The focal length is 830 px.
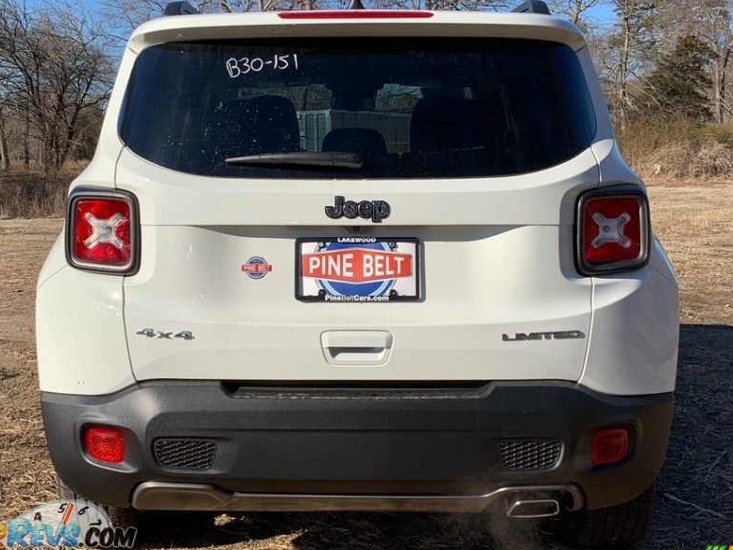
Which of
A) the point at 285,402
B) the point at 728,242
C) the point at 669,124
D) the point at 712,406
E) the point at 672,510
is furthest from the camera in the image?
the point at 669,124

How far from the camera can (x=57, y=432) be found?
251 cm

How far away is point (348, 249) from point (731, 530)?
2.03m

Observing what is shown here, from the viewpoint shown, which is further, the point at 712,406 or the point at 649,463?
the point at 712,406

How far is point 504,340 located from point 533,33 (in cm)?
93

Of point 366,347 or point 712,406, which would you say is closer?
point 366,347

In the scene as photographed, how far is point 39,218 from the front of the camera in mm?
17344

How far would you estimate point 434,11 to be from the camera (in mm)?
2524

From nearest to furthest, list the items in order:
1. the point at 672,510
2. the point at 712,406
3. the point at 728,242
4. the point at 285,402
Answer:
the point at 285,402 → the point at 672,510 → the point at 712,406 → the point at 728,242

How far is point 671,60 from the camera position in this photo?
40.1 m

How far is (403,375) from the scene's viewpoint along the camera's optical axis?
7.81ft

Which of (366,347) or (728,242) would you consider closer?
(366,347)

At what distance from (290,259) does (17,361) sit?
381 cm

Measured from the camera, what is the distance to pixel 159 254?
2395 mm

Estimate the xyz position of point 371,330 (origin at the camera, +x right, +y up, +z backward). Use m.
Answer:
(0.01, -0.16, -2.37)

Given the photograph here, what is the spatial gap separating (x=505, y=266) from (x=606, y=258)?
31cm

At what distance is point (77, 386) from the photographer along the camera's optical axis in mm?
2455

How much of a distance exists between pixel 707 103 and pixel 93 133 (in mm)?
28654

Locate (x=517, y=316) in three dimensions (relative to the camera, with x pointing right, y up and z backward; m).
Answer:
(0.43, -0.12, -2.39)

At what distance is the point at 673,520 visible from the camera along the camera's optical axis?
3.39 meters

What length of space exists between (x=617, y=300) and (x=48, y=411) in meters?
1.73

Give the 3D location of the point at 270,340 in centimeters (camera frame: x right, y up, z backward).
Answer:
(-27, -19, -237)

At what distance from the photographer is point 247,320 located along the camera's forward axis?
239 cm
